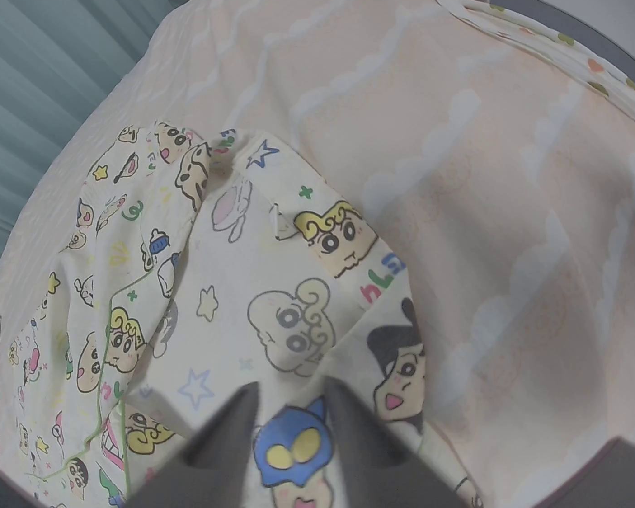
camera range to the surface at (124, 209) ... 17.2 centimeters.
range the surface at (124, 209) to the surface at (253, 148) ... 14.3 centimeters.
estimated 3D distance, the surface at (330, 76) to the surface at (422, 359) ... 17.7 centimeters.
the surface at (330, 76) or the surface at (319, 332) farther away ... The surface at (330, 76).
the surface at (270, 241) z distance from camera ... 12.1 centimeters.
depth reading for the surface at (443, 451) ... 7.1 centimeters.
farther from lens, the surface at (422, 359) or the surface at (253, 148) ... The surface at (253, 148).
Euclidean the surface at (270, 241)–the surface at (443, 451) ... 12.5 centimeters.
